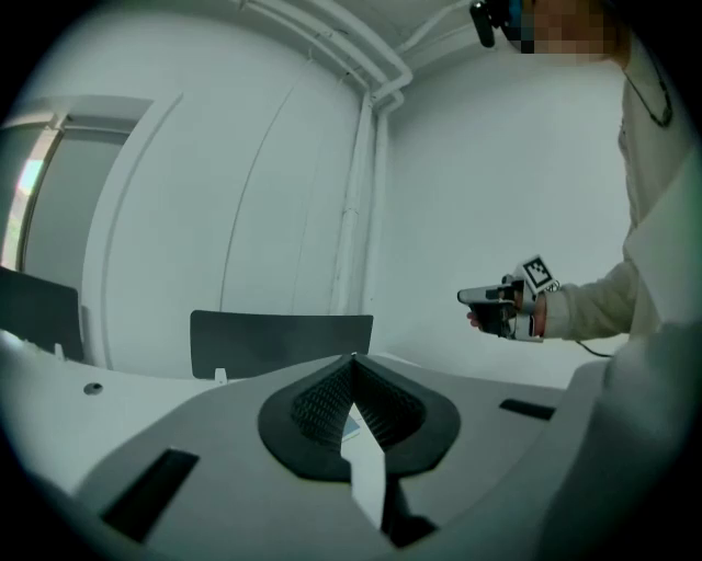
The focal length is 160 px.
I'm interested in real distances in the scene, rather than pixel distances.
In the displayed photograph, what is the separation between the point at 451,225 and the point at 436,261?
0.807 feet

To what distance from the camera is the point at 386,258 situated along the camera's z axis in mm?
1129

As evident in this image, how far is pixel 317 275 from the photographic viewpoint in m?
0.817

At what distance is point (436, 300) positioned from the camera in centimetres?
88.6

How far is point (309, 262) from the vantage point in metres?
0.787

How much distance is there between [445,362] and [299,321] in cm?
79.4

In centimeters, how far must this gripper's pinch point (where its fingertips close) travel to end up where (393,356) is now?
98.0

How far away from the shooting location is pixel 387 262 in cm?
113.0

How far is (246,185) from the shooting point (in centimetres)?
56.5

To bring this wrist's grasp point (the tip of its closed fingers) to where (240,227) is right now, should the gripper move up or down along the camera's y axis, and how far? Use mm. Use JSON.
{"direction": "up", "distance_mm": 251}

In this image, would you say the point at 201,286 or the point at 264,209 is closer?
the point at 201,286

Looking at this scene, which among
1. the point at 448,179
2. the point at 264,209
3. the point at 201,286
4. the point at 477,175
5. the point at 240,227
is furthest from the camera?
the point at 448,179

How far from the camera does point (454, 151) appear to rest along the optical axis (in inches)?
36.02

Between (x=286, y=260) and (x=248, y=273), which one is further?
(x=286, y=260)

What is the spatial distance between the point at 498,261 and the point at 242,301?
1.220m

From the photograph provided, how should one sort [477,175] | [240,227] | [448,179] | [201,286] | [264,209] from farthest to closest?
[448,179], [477,175], [264,209], [240,227], [201,286]

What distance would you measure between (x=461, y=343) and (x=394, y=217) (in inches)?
36.78

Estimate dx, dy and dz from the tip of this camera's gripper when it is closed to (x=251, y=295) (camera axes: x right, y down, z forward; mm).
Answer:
(-409, 18, 494)

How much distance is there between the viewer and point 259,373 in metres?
0.509

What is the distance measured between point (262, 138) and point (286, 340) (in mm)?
904

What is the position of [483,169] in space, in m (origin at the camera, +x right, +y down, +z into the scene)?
(0.846, -0.699, 0.783)

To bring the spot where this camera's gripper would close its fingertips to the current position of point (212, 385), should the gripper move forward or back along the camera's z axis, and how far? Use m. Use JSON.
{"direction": "forward", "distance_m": 0.286}

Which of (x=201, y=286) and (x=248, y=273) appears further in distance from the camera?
(x=248, y=273)

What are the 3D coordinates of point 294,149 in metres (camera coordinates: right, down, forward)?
(-0.291, -0.653, 0.695)

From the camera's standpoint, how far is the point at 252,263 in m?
0.607

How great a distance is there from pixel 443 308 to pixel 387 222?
71.5 centimetres

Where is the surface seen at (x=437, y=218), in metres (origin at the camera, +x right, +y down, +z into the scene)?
(0.546, -0.378, 0.959)
